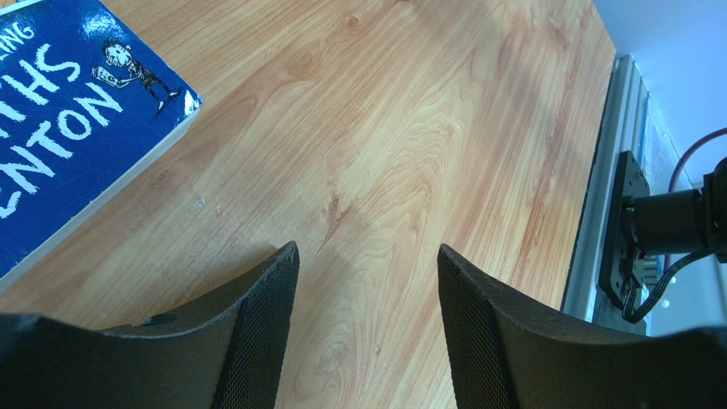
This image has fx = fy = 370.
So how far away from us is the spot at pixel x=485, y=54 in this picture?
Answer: approximately 28.8 centimetres
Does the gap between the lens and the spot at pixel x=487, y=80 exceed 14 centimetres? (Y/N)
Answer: Y
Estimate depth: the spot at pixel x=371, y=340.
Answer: approximately 17.6 centimetres
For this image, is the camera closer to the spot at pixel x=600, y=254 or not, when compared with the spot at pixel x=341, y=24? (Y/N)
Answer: N
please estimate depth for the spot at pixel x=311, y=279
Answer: approximately 16.3 centimetres
